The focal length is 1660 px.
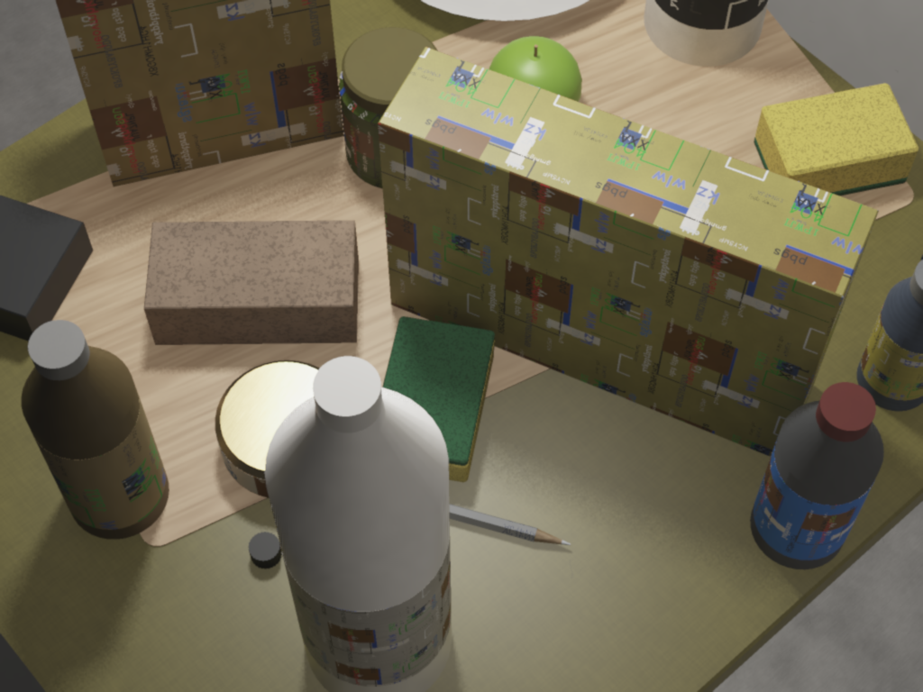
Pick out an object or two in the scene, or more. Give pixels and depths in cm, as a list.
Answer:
- bottle (93, 433): 91.4 cm

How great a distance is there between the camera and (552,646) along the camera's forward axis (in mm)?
992

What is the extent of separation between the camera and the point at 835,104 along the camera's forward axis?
114.7 centimetres

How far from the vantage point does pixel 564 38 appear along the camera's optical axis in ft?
4.03

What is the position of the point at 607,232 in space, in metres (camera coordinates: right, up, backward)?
(0.082, 0.064, -0.930)

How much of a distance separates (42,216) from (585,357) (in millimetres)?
373

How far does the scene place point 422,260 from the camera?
104.6 cm

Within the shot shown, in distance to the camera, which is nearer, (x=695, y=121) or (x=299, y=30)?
(x=299, y=30)

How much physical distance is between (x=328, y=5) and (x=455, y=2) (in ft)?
0.60

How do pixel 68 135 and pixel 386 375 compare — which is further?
pixel 68 135

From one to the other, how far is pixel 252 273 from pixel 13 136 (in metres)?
1.14

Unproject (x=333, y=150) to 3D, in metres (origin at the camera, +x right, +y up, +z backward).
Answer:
(-0.091, 0.138, -1.177)

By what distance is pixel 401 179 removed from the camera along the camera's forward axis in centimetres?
98.0

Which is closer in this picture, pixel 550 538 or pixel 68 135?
pixel 550 538

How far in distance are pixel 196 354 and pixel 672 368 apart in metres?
0.31

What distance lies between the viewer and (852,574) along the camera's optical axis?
5.906ft

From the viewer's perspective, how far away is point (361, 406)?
721mm

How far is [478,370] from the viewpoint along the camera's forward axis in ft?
3.45
